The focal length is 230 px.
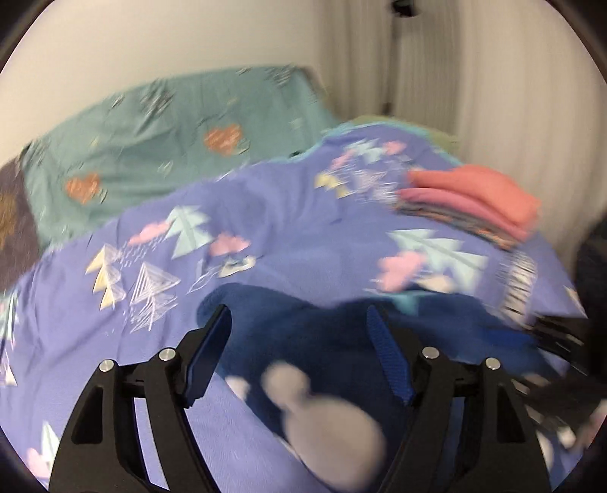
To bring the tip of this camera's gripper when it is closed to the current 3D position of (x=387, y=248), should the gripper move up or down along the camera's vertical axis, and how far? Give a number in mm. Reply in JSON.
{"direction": "up", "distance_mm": 33}

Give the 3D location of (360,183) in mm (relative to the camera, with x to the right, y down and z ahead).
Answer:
(163, -175, 609)

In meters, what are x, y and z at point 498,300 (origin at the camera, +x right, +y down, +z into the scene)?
(0.260, 0.069, 0.221)

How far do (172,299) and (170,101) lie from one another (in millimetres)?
793

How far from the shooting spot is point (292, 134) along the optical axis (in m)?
0.955

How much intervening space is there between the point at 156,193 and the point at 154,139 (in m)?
0.209

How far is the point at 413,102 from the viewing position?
898 millimetres

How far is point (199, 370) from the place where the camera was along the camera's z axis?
71 millimetres

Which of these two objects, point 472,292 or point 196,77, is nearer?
point 472,292

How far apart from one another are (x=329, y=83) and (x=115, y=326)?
5.225 ft

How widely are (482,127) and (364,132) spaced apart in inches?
22.42

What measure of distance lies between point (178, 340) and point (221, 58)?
1.168 m

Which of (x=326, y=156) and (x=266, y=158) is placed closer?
(x=326, y=156)

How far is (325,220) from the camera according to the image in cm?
53.4

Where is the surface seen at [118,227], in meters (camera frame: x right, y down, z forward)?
(-0.416, -0.046, 0.414)

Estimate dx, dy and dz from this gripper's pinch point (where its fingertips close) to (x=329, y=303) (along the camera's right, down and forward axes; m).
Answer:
(0.031, 0.027, 0.122)

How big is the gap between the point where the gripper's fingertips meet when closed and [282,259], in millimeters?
201

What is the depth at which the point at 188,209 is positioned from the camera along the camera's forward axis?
473 mm

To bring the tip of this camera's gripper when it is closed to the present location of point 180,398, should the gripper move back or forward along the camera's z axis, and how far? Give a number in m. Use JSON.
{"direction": "back", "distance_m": 0.075}

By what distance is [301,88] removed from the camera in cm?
95.1

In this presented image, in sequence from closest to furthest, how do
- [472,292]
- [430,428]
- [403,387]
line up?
1. [430,428]
2. [403,387]
3. [472,292]

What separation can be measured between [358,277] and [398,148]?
55.9 centimetres

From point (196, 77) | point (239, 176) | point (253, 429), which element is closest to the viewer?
point (253, 429)

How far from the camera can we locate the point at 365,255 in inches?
12.51

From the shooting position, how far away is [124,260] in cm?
35.5

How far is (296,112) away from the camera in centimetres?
95.2
